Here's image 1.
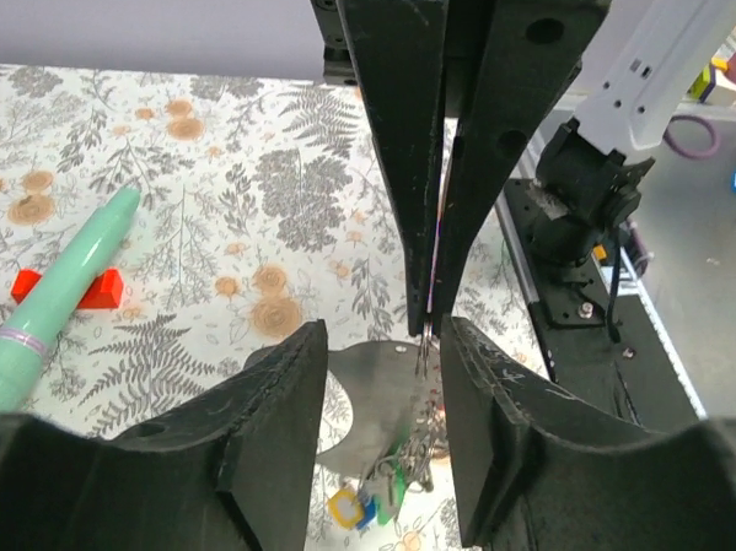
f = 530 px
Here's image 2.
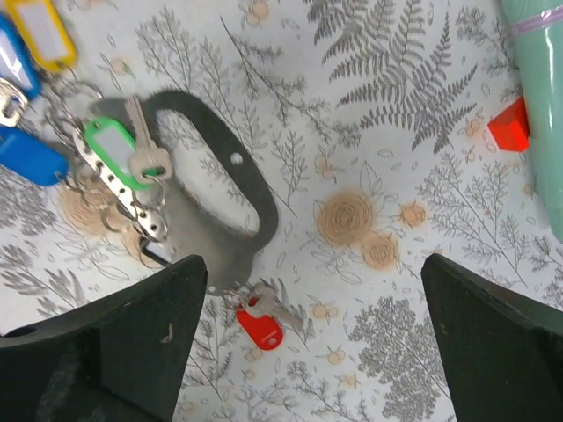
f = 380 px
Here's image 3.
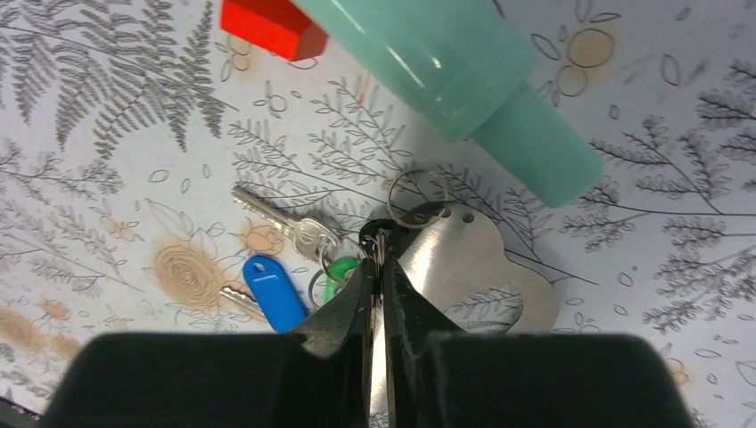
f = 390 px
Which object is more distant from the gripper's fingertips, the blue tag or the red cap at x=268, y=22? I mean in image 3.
The red cap.
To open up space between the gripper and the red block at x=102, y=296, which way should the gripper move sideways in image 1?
Right.
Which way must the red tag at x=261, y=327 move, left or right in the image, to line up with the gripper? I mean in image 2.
Right.
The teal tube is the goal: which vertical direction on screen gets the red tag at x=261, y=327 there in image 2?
Up.
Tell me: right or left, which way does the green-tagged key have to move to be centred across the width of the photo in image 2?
Right.
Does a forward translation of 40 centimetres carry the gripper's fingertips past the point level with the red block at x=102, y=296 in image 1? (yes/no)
Yes.
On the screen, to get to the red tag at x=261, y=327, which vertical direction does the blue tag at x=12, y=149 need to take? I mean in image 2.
Down.
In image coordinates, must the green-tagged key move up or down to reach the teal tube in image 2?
Up.
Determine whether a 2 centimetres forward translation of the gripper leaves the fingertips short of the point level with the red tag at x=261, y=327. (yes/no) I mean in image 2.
Yes.
